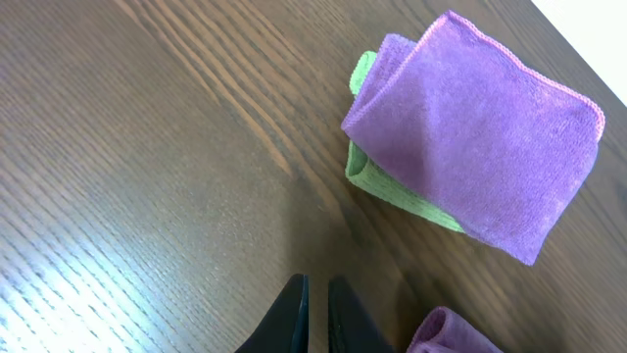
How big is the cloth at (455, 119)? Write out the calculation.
Real size ≈ 16.5 cm
Edges: (372, 65), (574, 196)
Size in pixels = √((574 − 372)² + (196 − 65)²) = 241 px
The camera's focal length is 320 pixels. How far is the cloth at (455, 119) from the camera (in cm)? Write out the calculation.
Depth = focal length × real size / size in pixels = 320 × 16.5 / 241 = 21.9 cm
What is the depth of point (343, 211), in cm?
24.7
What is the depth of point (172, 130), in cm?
22.4
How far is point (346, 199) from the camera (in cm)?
24.9
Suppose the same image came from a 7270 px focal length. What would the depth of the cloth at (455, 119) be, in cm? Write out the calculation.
Depth = focal length × real size / size in pixels = 7270 × 16.5 / 241 = 497.7 cm
